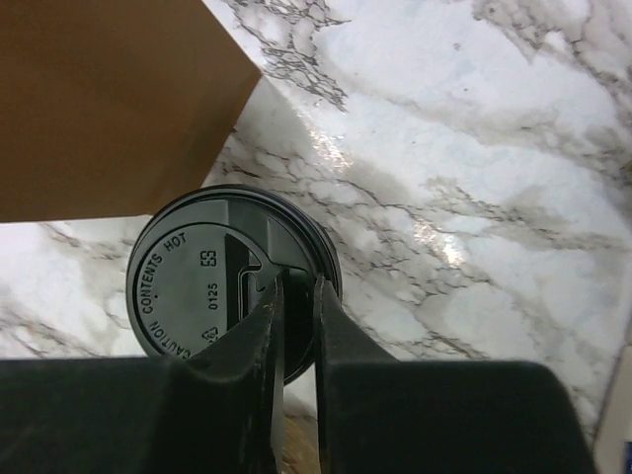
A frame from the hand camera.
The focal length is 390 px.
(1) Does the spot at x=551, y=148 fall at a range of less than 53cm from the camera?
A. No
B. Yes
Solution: B
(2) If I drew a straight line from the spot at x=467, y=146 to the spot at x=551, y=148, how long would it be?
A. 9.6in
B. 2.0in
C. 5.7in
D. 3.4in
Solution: B
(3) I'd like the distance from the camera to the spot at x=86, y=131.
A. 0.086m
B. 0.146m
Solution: B
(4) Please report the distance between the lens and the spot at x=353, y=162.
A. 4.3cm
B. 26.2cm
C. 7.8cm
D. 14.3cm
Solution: B
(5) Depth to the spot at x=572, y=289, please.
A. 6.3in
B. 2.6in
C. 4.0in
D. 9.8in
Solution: D
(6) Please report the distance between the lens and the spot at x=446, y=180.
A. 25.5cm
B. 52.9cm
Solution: A
